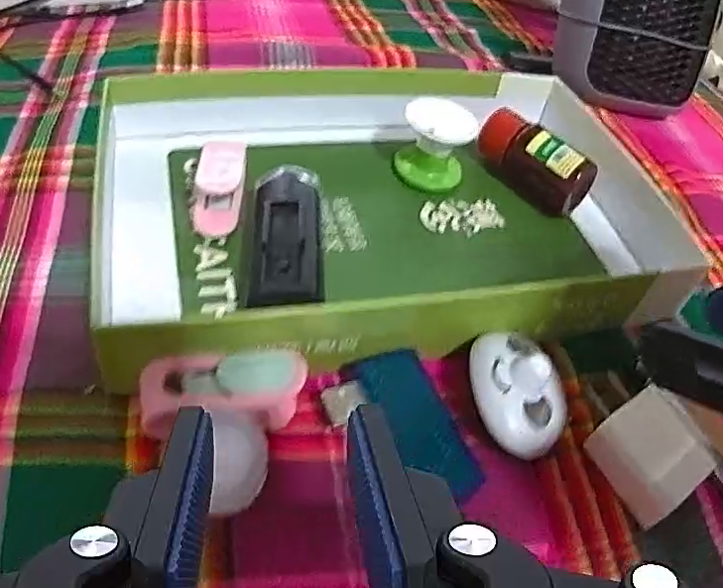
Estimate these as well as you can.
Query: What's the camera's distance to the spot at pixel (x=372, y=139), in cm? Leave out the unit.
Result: 30.4
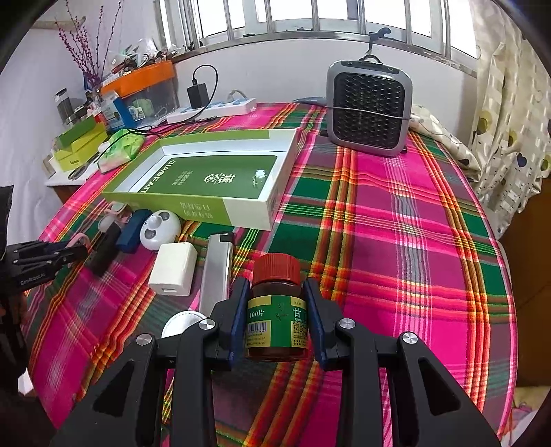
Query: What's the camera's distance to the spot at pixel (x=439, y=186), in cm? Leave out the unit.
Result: 21.5
